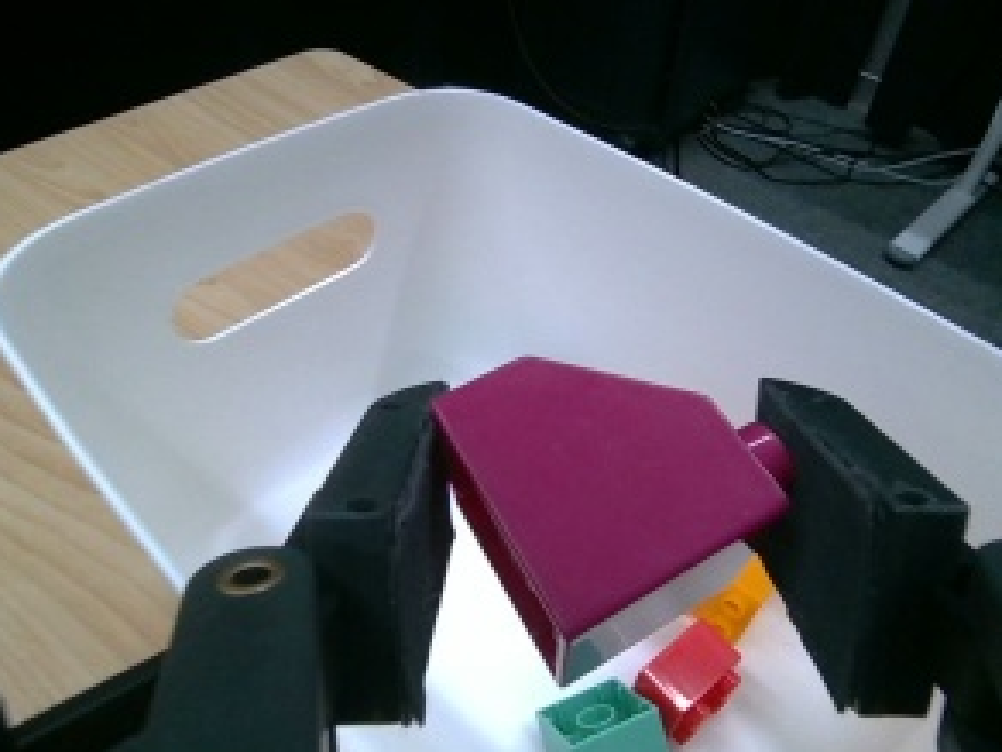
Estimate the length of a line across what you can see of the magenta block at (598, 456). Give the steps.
Actual size: about 3.6 cm
Edge pixels: (542, 357), (688, 613)
Apparent size = sqrt((688 - 542)^2 + (613 - 357)^2) = 295 px
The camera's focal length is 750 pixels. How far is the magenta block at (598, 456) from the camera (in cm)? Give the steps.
Depth = focal length * actual size / apparent size = 750 * 3.6 / 295 = 9.2 cm
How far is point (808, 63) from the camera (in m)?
2.009
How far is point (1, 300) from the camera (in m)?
0.181
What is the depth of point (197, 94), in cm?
54.8
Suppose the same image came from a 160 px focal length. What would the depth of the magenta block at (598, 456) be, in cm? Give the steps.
Depth = focal length * actual size / apparent size = 160 * 3.6 / 295 = 2.0 cm
